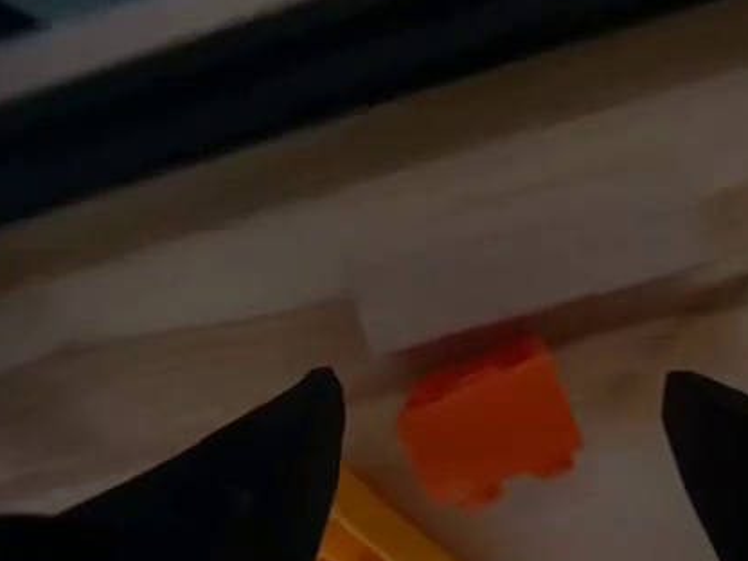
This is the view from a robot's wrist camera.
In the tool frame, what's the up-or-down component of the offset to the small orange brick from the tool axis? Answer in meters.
0.004 m down.
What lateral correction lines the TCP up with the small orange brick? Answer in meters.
0.004 m left.
